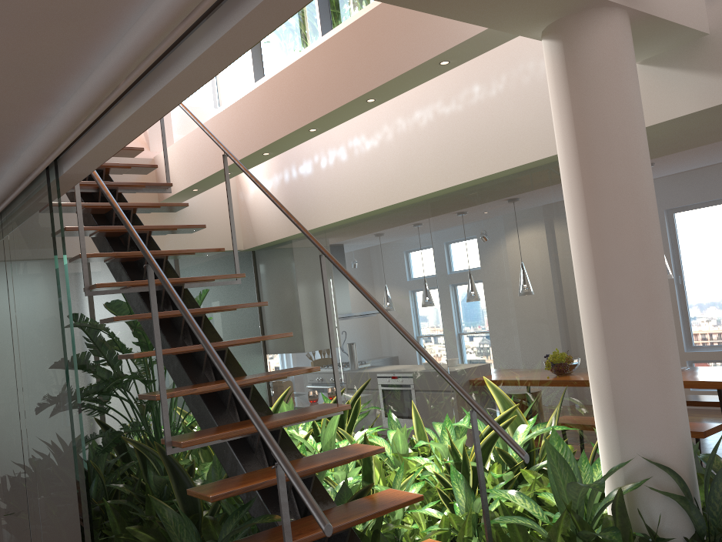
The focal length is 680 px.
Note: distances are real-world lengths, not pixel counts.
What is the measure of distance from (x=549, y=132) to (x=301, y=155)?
2.37 metres

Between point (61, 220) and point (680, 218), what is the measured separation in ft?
23.6

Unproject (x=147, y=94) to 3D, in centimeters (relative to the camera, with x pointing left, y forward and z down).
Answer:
(63, 203, -52)

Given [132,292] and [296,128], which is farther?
[296,128]

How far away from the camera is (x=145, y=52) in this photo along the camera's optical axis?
1.70m

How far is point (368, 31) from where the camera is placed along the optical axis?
3.54m

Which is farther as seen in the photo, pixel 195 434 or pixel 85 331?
pixel 85 331

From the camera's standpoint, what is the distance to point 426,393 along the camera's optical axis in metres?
4.68

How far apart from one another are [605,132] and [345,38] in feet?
5.65

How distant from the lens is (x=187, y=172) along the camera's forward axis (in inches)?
211

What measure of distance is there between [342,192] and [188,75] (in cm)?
319

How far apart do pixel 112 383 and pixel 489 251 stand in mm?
2391

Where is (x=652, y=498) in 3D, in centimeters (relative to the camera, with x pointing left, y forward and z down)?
(-103, 241, 81)

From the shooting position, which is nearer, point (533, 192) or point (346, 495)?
point (346, 495)

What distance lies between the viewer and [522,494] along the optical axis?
263cm

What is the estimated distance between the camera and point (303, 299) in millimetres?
5815

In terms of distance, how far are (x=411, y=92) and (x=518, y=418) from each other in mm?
2173

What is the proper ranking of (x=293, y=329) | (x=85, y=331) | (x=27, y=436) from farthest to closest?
(x=293, y=329)
(x=85, y=331)
(x=27, y=436)

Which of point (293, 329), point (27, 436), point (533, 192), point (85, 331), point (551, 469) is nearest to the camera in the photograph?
point (551, 469)

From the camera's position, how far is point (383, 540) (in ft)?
8.60

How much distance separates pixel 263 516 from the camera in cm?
236

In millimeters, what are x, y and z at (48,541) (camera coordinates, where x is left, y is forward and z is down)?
(1412, 3078, 1221)

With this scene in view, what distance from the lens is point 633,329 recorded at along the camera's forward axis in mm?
2443
